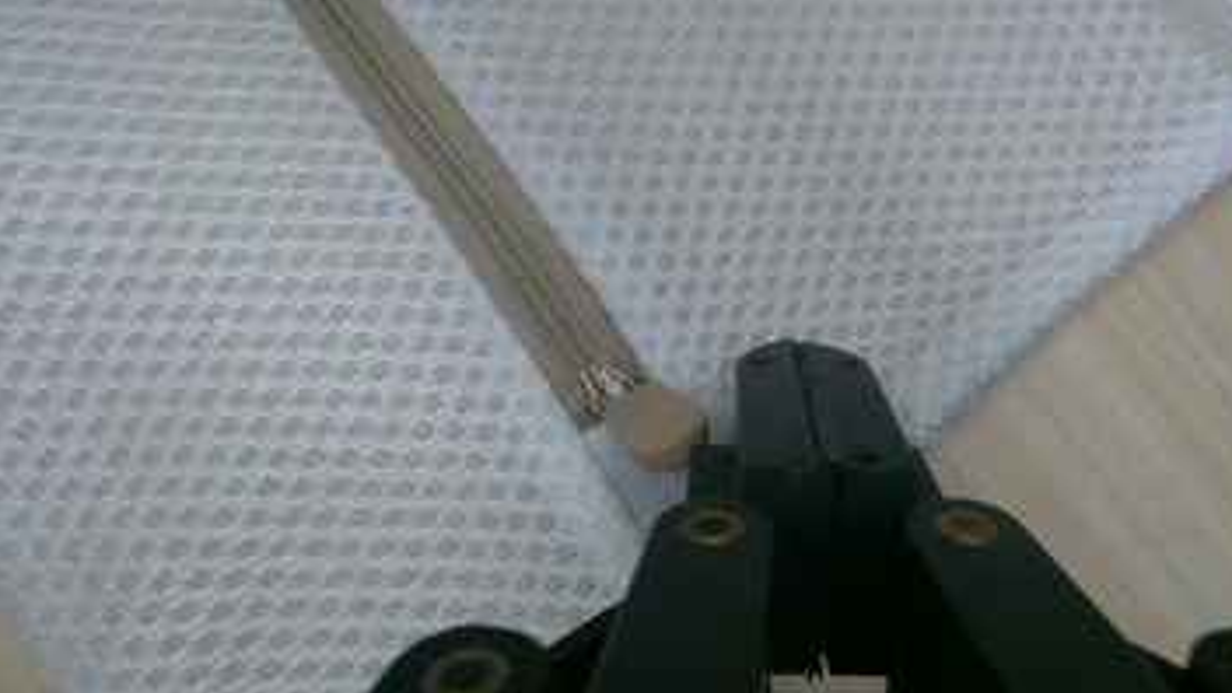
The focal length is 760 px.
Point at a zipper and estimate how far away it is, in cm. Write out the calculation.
Location: (523, 267)
Endpoints: (443, 222), (506, 172)
Span in the image = sqrt((506 - 443)**2 + (222 - 172)**2) = 80 px
Physical span ~ 1.2 cm
Depth = focal length * physical span / span in the image = 760 * 1.2 / 80 = 11.4 cm
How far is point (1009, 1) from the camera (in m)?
0.127
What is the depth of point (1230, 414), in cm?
11.9
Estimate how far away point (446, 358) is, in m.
0.112
